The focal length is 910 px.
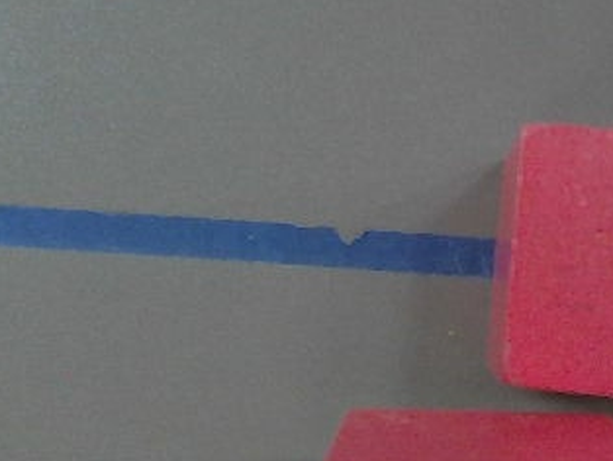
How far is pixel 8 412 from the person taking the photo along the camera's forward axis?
0.231 metres

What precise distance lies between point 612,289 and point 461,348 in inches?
2.26

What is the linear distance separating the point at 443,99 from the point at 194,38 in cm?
6.4

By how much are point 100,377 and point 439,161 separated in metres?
0.097

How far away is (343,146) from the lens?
0.737 feet

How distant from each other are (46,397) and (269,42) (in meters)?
0.102

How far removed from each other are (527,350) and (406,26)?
3.68 inches

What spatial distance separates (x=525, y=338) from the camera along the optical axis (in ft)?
0.555

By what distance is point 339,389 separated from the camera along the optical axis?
0.727ft

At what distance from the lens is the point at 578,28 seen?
0.718ft

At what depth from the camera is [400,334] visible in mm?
220

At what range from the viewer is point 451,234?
0.722 ft

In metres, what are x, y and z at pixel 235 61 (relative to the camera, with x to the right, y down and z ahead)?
(-0.017, -0.042, 0.229)

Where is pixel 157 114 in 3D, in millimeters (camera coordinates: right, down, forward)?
(-37, -29, 231)

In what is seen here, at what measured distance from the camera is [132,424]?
22.7cm

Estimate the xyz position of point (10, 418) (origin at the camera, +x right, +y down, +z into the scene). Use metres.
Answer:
(-0.071, 0.045, 0.231)

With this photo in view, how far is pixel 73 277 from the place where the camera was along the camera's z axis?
23.1 centimetres

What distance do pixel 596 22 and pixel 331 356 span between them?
0.345 feet
